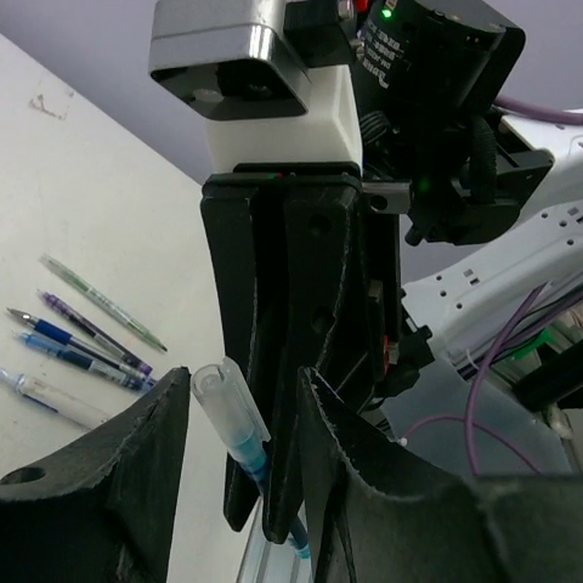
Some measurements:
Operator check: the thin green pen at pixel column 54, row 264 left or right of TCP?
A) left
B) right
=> A
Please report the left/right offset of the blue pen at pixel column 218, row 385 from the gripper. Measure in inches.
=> Left: 0.4 inches
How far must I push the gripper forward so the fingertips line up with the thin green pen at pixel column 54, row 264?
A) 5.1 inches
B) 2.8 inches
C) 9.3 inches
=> C
